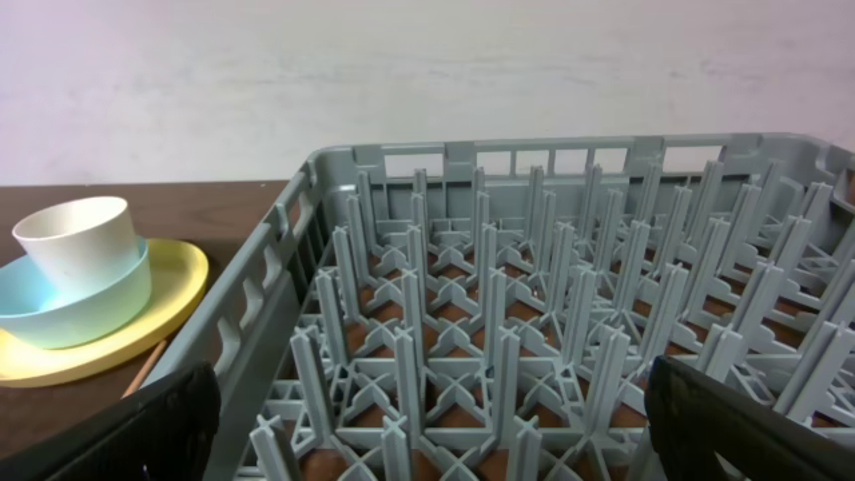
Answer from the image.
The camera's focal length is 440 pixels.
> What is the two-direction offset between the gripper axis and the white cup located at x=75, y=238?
262 millimetres to the left, 62 millimetres down
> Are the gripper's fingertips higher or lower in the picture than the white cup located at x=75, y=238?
lower
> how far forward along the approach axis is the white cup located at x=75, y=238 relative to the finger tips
218 millimetres
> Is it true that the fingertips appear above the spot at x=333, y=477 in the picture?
yes
